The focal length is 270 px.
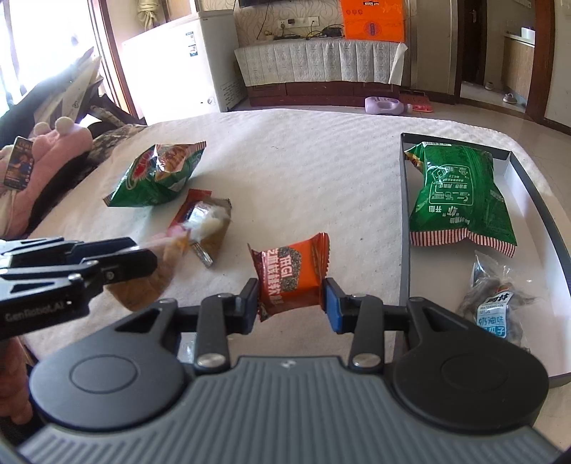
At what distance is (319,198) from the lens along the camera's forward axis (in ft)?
0.970

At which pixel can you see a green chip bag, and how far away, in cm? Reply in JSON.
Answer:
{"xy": [161, 175], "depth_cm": 27.5}

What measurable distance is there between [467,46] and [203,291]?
3744 mm

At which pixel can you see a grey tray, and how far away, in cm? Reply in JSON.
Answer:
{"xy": [407, 222], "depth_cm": 19.6}

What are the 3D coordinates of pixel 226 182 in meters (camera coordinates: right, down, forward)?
(-0.086, -0.050, 0.345)

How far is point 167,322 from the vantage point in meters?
0.071

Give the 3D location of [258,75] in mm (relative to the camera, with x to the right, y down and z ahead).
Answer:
(-240, -1095, 1794)

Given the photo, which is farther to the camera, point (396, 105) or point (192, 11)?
point (192, 11)

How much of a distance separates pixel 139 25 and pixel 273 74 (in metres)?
1.655

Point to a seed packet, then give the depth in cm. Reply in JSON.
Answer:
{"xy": [494, 303], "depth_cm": 13.4}

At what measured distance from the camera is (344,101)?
1755 mm

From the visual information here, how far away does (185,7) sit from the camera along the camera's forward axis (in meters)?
1.801

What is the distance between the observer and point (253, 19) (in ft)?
5.932

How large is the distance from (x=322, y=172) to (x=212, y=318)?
0.902 ft

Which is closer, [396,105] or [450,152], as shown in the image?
[450,152]

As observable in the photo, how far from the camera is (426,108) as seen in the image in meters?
1.577

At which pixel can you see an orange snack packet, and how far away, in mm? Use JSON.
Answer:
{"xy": [290, 275], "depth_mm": 132}

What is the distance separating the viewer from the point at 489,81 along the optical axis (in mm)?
2316

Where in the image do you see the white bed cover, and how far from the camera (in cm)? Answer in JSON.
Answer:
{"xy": [303, 171], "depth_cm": 34.1}

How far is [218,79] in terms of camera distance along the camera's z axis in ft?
5.764

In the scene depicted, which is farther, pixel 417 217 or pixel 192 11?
pixel 192 11

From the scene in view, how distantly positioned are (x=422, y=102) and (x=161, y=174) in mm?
1922
